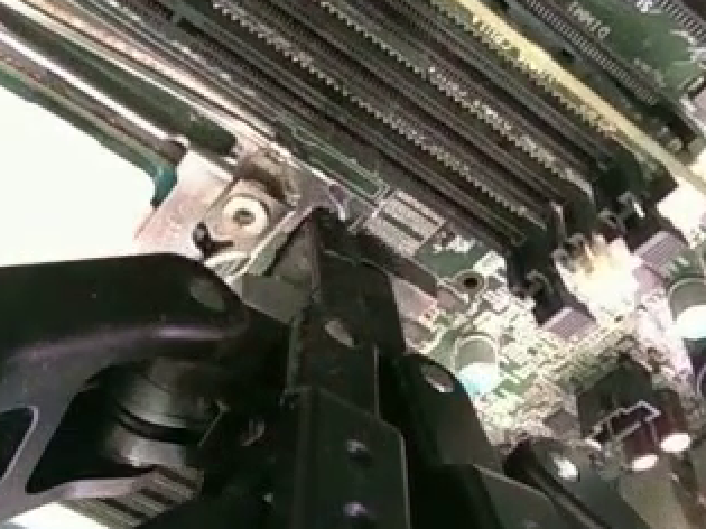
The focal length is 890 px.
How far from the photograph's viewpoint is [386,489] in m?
0.09

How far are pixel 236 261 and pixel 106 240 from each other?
0.02 meters

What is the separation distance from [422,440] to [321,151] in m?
0.07

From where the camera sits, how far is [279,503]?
0.08 m

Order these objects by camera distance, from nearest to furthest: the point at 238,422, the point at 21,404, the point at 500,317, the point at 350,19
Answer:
the point at 21,404
the point at 238,422
the point at 350,19
the point at 500,317

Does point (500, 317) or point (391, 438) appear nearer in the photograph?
point (391, 438)

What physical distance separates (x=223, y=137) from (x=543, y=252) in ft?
0.19

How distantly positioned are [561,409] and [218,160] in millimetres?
92

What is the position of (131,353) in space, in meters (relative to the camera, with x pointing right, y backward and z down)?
(-0.025, -0.098, 0.010)

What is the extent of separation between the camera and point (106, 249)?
16.2 cm

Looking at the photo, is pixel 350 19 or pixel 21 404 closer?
pixel 21 404

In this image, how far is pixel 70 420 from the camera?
10.4 cm

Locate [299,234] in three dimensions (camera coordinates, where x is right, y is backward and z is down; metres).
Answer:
(-0.010, -0.159, -0.005)

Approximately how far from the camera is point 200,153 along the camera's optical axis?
5.97 inches

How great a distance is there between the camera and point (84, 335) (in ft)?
0.30

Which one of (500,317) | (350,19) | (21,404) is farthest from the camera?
(500,317)

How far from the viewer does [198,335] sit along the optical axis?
0.11 m

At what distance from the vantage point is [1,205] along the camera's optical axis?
156 millimetres

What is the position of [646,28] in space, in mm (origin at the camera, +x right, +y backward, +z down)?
(44, -141, -36)

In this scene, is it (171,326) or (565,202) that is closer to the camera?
(171,326)

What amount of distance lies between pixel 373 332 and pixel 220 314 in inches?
1.18

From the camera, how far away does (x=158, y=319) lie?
4.03 inches
